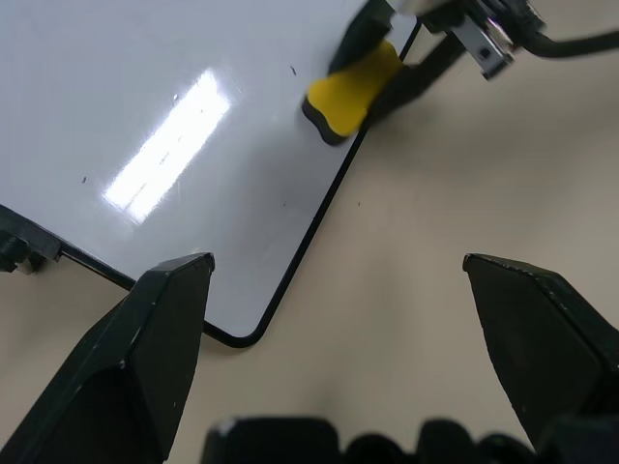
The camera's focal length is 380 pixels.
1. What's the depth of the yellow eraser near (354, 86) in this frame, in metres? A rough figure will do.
0.19 metres
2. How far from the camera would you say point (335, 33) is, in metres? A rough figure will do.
0.20 metres
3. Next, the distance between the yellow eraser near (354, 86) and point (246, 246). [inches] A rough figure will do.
4 inches
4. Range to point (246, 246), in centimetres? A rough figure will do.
16 centimetres
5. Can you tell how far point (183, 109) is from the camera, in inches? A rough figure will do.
6 inches
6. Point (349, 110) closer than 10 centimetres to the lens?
no
